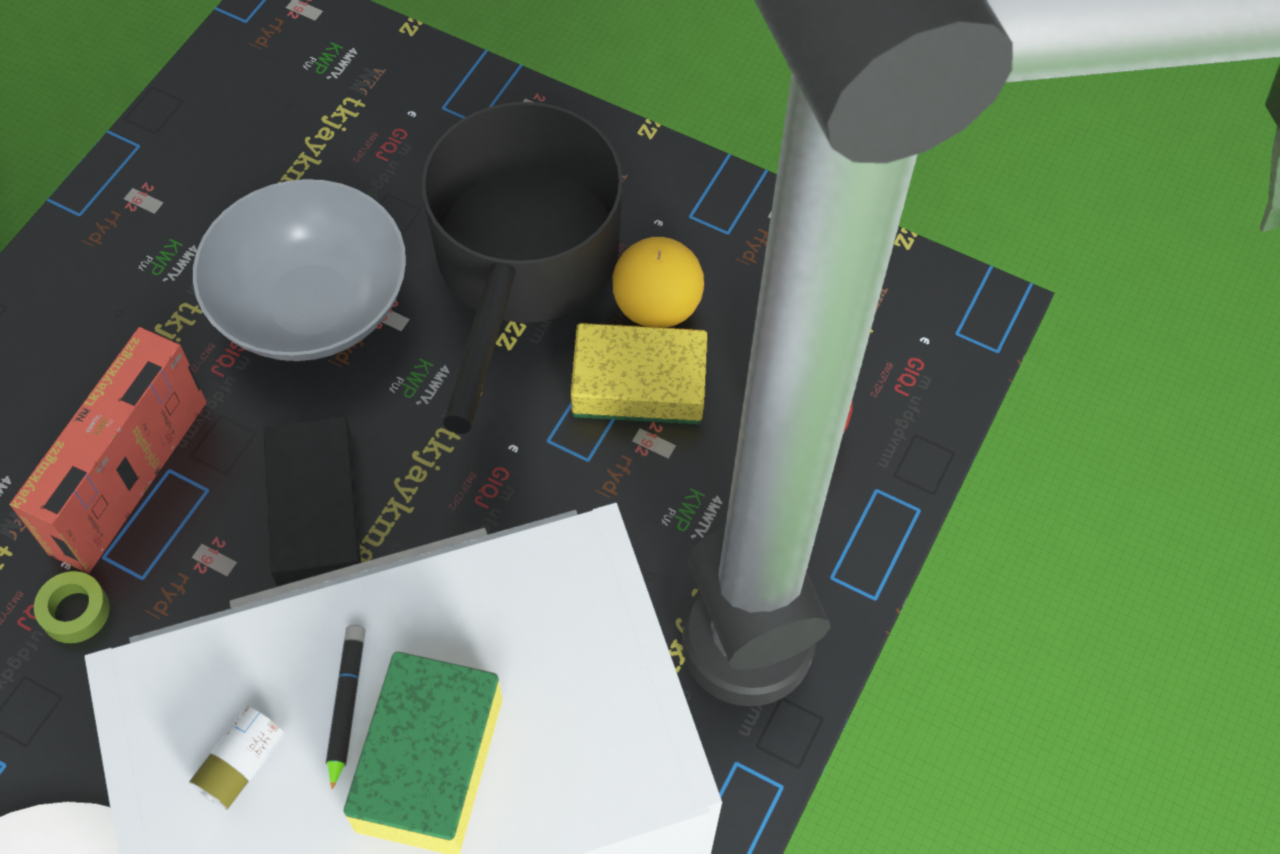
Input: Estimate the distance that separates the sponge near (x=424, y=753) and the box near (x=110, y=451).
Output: 1.7 ft
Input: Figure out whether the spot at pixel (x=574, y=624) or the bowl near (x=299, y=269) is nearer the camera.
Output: The spot at pixel (x=574, y=624)
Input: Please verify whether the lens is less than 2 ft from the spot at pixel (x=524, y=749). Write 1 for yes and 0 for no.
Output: 0
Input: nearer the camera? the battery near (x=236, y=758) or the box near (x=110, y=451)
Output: The battery
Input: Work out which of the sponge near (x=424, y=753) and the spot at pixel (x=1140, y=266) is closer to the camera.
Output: The sponge near (x=424, y=753)
